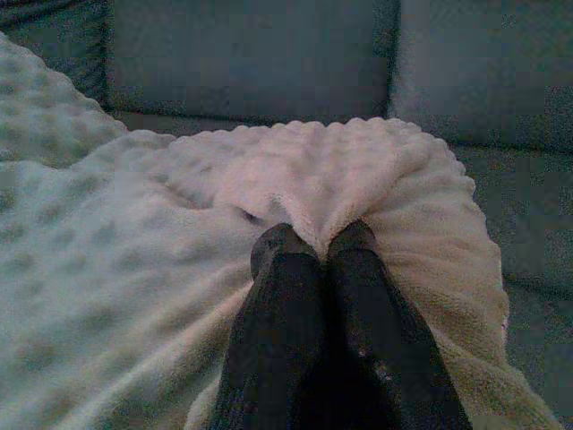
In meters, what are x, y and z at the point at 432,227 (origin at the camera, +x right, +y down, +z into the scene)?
(0.050, 0.006, 0.124)

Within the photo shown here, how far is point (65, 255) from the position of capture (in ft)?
0.384

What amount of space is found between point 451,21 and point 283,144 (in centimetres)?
50.8

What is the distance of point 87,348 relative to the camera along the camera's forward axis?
0.294ft

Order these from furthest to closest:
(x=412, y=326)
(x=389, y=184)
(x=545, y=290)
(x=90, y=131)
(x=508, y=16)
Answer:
(x=508, y=16) → (x=545, y=290) → (x=90, y=131) → (x=389, y=184) → (x=412, y=326)

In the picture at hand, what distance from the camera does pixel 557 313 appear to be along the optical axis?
13.22 inches

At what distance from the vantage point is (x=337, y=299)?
0.225 ft

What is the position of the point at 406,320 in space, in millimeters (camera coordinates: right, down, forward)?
(21, 19, 62)

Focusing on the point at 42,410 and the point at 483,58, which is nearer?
the point at 42,410

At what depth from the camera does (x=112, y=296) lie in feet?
0.326

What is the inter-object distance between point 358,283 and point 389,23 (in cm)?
59.4

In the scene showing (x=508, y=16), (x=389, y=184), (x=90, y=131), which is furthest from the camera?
(x=508, y=16)

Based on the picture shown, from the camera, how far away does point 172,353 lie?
0.263 feet

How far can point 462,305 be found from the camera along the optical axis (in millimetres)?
93

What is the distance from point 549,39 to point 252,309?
0.643 m

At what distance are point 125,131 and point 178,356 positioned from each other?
18.0 centimetres

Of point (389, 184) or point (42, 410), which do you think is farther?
point (389, 184)

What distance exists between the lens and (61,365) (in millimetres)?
87

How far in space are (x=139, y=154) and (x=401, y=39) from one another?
20.12 inches

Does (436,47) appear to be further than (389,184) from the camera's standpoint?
Yes

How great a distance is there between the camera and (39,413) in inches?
3.02

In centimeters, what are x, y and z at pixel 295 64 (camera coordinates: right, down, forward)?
(1.3, -23.9, 58.9)

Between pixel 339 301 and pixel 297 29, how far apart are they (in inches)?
23.17
